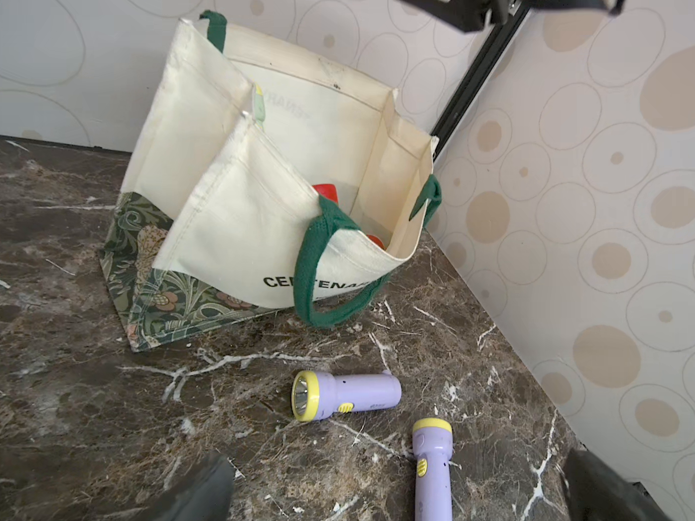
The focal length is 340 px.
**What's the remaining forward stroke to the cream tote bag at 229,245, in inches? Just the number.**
7.3

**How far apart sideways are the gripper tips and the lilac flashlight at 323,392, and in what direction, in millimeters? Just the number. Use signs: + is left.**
72

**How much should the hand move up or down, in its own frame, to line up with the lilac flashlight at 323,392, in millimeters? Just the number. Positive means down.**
150

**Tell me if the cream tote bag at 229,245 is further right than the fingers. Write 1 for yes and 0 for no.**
0

